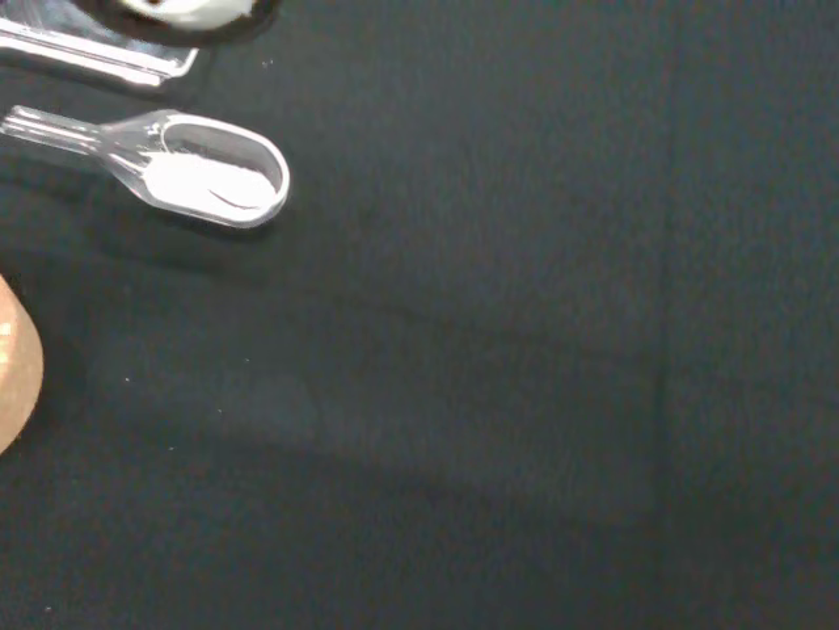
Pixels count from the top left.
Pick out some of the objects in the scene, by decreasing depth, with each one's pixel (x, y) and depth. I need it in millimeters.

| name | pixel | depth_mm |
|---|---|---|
| clear plastic tray | [57, 32] | 328 |
| clear plastic scoop | [213, 171] | 305 |
| tan round object | [21, 353] | 248 |

